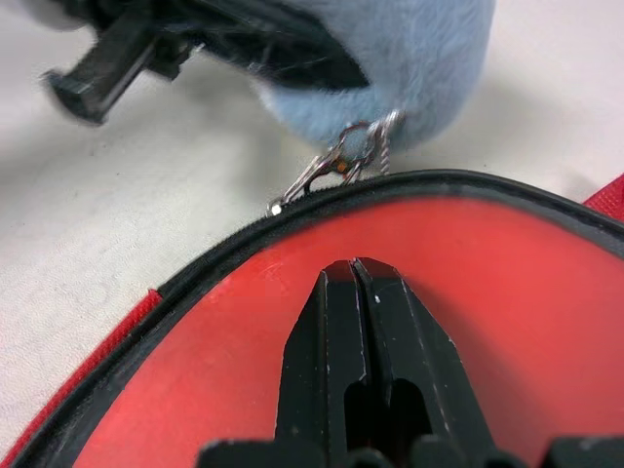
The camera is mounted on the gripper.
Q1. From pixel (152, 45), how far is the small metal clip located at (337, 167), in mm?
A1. Straight line: 67 mm.

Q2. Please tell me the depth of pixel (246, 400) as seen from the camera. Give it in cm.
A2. 9.1 cm from the camera.

